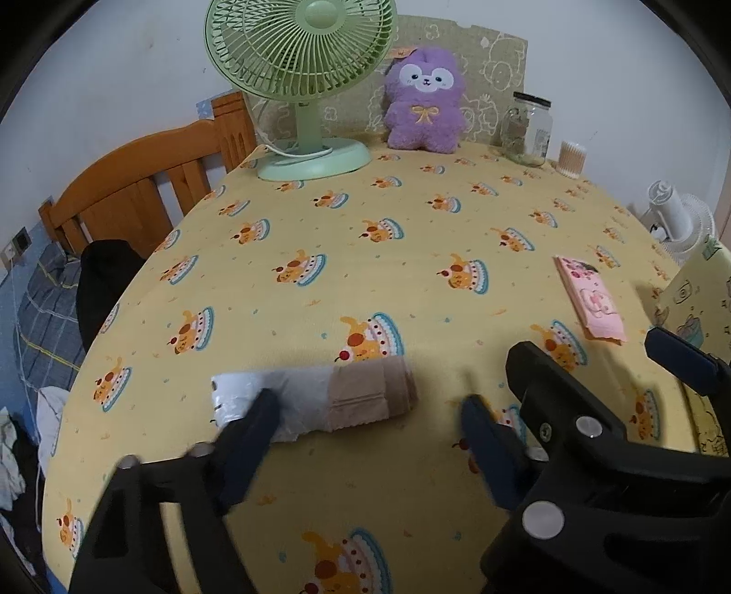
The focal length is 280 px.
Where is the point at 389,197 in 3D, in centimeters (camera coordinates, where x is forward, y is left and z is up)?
(27.4, -2.2, 12.7)

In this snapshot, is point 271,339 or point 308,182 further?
point 308,182

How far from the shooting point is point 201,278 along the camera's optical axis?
195 mm

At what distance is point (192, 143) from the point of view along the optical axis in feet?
1.400

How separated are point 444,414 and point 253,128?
2.007ft

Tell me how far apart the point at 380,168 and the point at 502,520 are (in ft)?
1.269

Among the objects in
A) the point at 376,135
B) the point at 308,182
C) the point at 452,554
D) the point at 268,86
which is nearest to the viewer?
the point at 452,554

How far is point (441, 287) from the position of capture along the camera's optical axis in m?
0.180

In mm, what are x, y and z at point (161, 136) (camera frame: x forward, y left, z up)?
(395, 463, 407)

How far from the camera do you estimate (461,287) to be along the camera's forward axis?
0.590 feet

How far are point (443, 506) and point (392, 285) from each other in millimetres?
133

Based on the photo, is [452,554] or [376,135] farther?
[376,135]

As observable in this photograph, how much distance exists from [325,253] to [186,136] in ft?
1.760

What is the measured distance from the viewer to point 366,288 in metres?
0.181

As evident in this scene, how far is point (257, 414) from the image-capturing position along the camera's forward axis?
0.093m

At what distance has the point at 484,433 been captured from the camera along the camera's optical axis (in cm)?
8.0

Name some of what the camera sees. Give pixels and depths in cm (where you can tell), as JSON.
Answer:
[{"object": "yellow tablecloth", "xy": [366, 256], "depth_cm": 20.4}, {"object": "wooden chair", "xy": [136, 191]}, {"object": "soft roll", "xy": [314, 398], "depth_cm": 11.6}]

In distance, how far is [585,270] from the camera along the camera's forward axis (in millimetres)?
181
